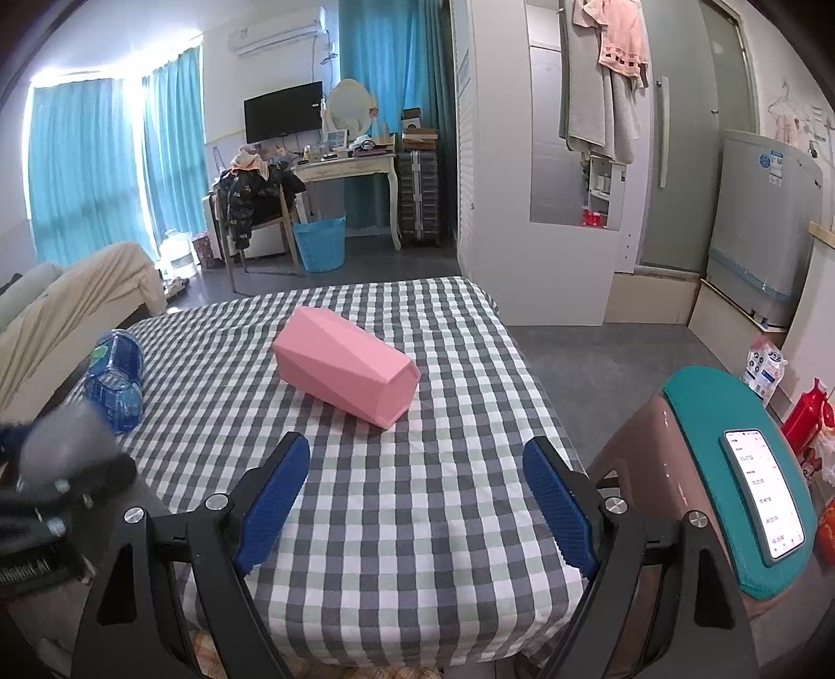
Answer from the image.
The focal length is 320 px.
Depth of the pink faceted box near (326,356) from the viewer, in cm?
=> Approx. 21.0 cm.
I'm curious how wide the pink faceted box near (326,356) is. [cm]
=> Approx. 5.6 cm.
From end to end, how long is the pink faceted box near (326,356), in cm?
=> Approx. 10.9 cm.
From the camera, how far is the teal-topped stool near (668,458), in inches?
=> Approx. 9.3 in.
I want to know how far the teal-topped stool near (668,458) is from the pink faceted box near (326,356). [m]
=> Approx. 0.329 m.
